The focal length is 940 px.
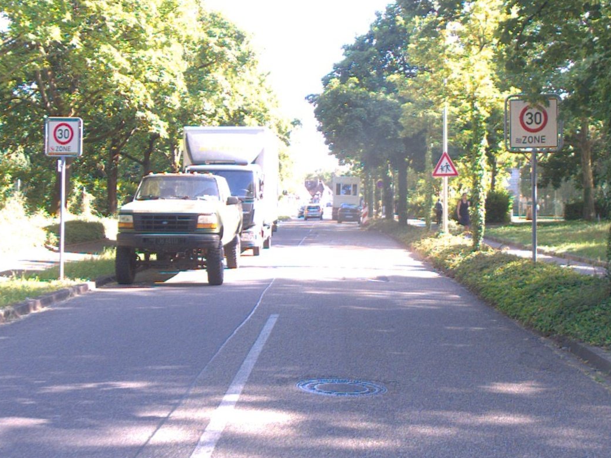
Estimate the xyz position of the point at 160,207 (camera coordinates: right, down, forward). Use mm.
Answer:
(-2689, -367, 17357)

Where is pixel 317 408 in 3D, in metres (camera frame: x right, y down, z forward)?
(0.09, 1.27, 7.08)

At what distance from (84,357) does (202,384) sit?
6.57ft

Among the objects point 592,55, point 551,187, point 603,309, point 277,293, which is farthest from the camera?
point 551,187

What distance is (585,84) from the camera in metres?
13.6

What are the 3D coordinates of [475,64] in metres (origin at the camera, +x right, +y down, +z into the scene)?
(4.06, -3.77, 22.75)

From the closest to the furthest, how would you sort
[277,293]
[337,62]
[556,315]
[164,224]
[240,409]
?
[240,409] → [556,315] → [277,293] → [164,224] → [337,62]

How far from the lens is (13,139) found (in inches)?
1463

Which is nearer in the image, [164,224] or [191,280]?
[164,224]

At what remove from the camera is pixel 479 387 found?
26.8 feet

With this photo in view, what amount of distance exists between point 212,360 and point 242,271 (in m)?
11.6

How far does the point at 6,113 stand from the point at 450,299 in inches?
1062

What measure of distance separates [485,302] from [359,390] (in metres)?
8.10

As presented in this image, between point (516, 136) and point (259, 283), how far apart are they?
535 centimetres

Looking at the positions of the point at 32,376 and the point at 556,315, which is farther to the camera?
the point at 556,315

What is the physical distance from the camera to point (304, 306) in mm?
14058

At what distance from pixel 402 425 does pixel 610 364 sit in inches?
146

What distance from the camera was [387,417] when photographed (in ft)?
22.5

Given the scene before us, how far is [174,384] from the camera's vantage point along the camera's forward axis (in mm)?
7878

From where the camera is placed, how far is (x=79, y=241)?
98.3ft

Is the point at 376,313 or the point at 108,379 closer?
the point at 108,379

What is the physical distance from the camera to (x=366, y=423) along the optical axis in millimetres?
6695

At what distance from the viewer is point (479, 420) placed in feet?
23.0
